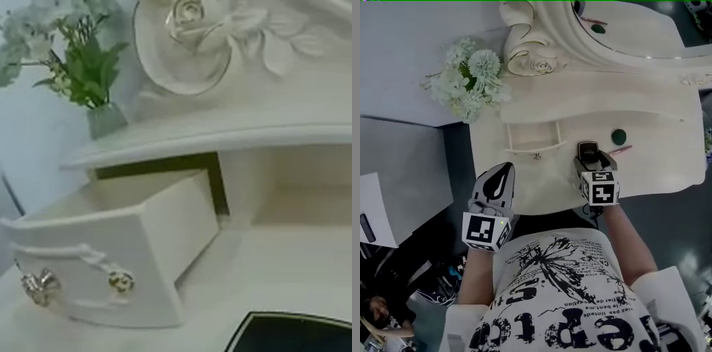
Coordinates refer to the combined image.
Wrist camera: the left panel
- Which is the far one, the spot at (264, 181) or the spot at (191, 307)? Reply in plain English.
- The spot at (264, 181) lies farther out.
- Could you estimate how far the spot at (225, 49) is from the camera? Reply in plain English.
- 0.259 m or so.
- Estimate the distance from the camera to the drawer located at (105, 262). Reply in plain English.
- Depth: 0.138 m.
